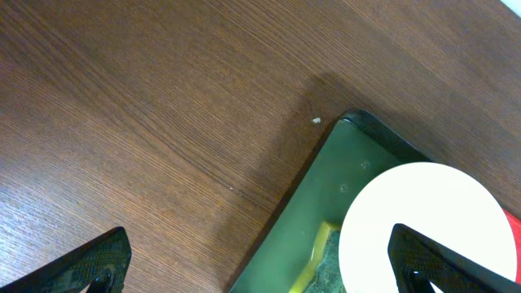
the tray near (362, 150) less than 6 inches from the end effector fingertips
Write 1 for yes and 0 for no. 0
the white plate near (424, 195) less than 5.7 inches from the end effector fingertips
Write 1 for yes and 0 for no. 0
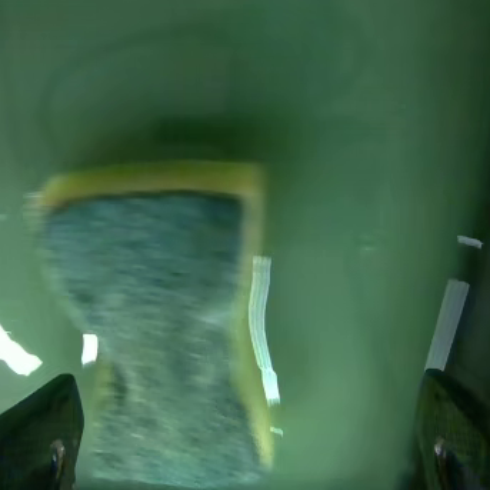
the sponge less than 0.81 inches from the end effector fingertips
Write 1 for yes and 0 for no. 0
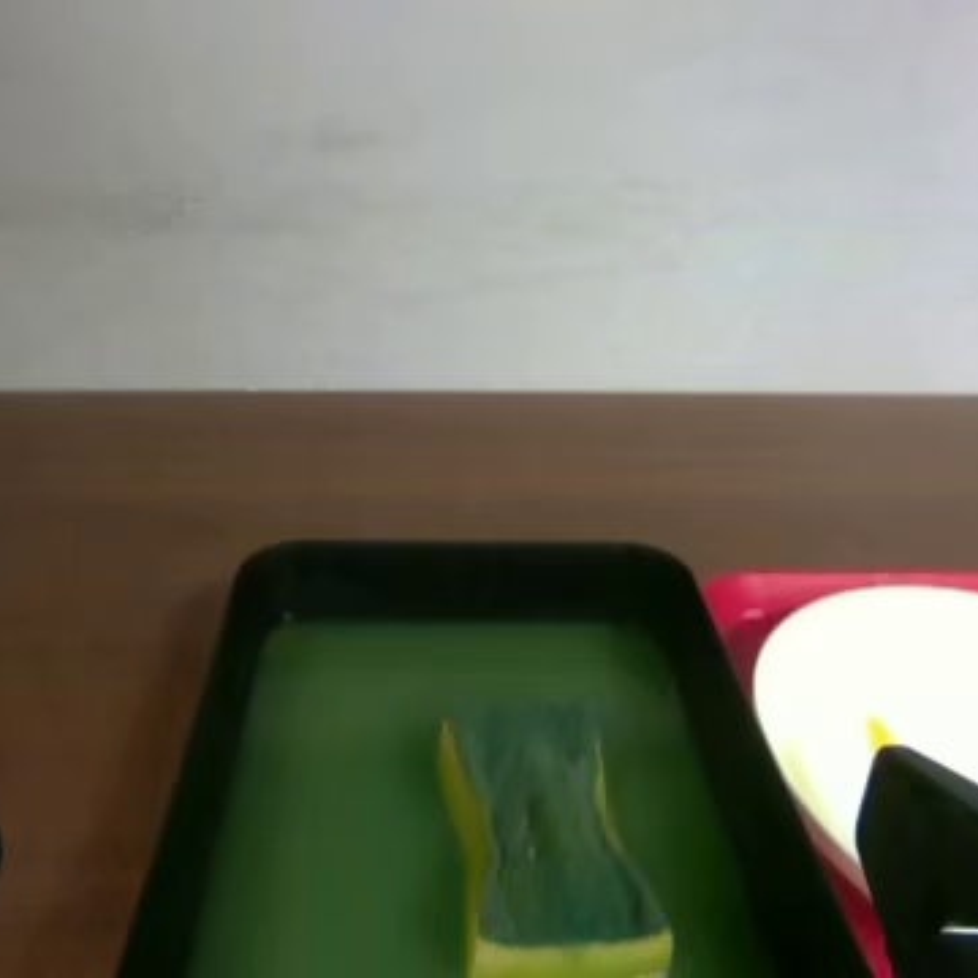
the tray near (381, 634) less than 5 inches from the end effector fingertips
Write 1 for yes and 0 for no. 0
